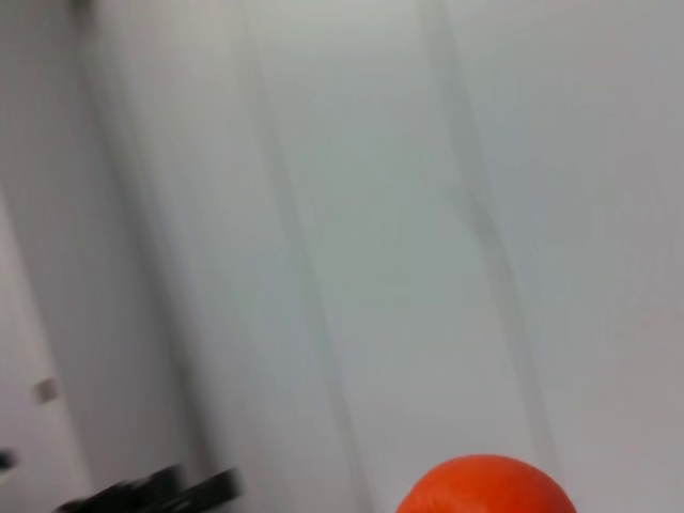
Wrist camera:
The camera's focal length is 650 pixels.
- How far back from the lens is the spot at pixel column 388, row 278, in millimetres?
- about 476 mm
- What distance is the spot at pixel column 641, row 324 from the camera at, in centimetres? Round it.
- about 35 cm
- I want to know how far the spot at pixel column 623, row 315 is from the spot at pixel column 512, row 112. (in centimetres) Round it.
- about 13 cm
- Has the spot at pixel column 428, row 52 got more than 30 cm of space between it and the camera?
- yes
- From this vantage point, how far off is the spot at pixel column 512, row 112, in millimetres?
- about 379 mm
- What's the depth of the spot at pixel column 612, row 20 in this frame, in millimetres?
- about 328 mm
